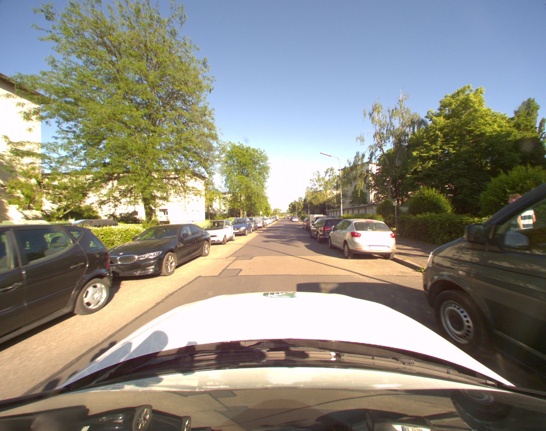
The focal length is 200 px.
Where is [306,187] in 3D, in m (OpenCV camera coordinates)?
(9.05, -8.04, 61.81)

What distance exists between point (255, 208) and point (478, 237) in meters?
64.7

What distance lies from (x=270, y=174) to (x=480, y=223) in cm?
5649

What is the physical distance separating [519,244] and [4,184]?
28.7m

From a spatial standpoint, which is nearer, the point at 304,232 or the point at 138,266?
the point at 138,266

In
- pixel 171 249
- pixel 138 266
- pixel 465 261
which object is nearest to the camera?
pixel 465 261

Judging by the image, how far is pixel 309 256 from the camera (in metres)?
7.58

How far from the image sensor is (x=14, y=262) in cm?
291

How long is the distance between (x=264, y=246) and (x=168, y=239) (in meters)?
5.01

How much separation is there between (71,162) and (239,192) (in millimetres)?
41114

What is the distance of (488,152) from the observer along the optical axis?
2722 centimetres

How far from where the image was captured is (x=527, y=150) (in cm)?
2724

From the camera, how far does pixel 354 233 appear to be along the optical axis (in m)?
7.08

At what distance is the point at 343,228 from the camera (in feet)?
27.5

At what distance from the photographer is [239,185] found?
174 feet

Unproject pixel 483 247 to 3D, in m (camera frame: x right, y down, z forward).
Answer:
(2.10, 0.33, 2.07)

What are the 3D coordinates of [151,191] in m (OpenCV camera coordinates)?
(-8.17, -1.47, 13.31)

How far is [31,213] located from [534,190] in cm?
2942

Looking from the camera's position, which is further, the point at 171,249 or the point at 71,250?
the point at 171,249

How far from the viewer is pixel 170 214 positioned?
4789 cm

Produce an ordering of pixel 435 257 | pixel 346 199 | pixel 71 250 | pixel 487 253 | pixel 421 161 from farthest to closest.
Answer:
1. pixel 346 199
2. pixel 421 161
3. pixel 71 250
4. pixel 435 257
5. pixel 487 253

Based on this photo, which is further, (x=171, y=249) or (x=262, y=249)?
(x=262, y=249)

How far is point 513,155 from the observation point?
25070mm
